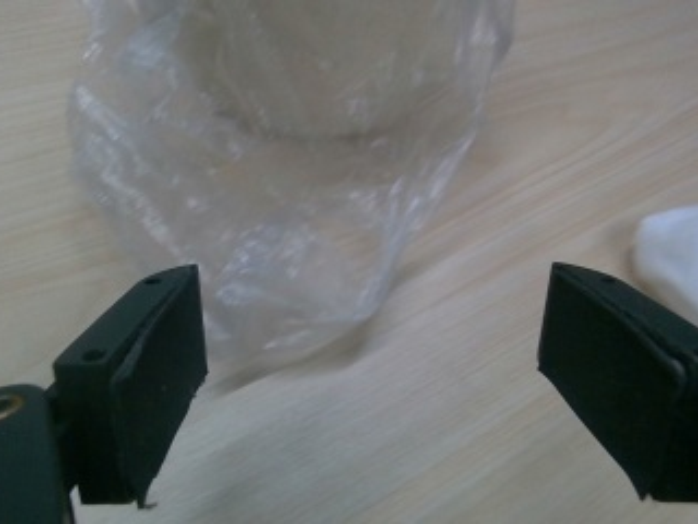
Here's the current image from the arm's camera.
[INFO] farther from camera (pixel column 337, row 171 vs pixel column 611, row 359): pixel column 337, row 171
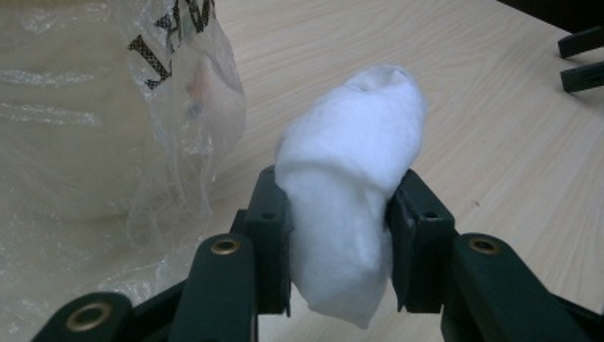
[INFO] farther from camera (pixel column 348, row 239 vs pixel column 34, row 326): pixel column 34, row 326
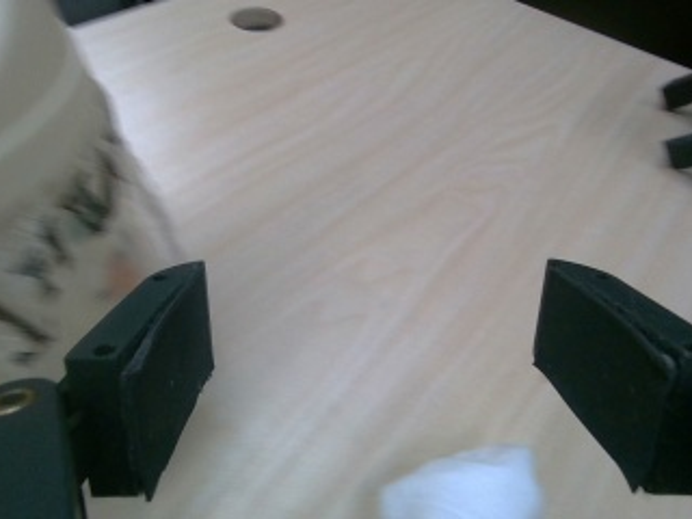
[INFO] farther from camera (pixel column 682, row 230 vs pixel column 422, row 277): pixel column 682, row 230
